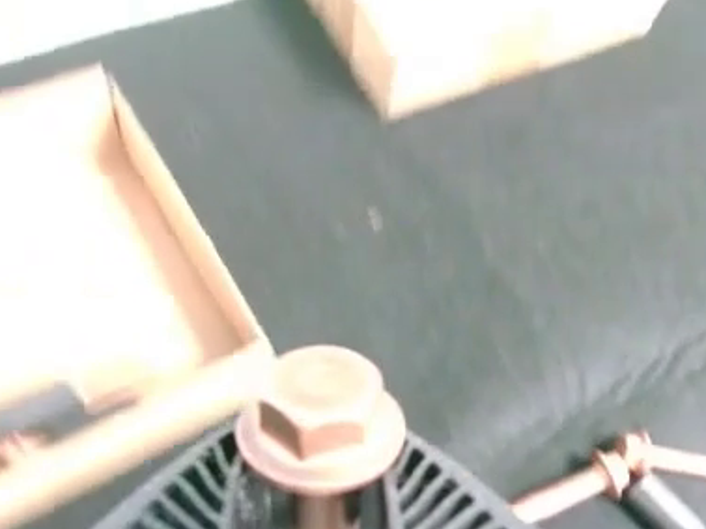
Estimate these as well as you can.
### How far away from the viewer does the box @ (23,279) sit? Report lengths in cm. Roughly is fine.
41 cm

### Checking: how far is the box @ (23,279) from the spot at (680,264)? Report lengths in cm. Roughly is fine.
33 cm

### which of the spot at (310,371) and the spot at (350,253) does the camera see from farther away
The spot at (350,253)

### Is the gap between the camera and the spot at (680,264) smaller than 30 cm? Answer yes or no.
No

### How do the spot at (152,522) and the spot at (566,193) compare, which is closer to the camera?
The spot at (152,522)

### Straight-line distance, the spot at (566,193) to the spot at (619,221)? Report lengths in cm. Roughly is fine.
3 cm

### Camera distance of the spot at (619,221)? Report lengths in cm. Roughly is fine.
45 cm

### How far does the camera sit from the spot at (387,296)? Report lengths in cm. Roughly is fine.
41 cm

